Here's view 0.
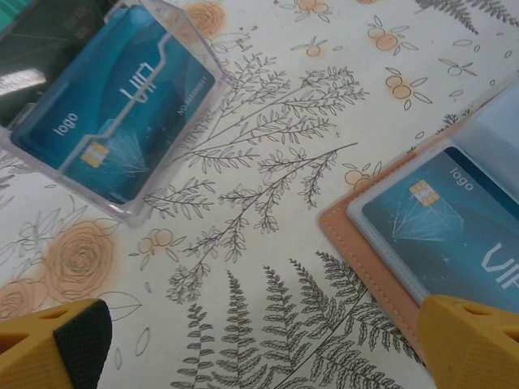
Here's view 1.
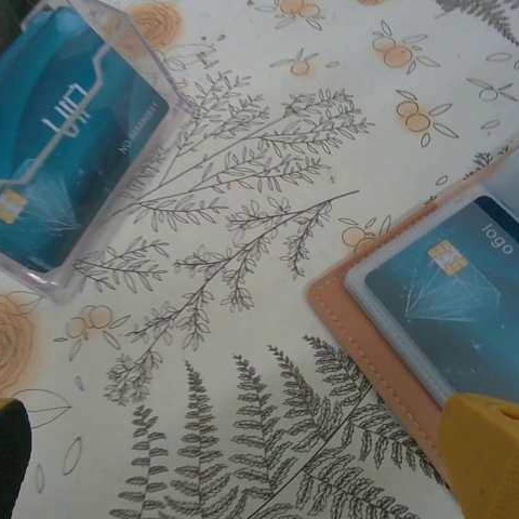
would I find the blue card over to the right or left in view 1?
Right

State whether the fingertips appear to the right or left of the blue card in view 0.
Left

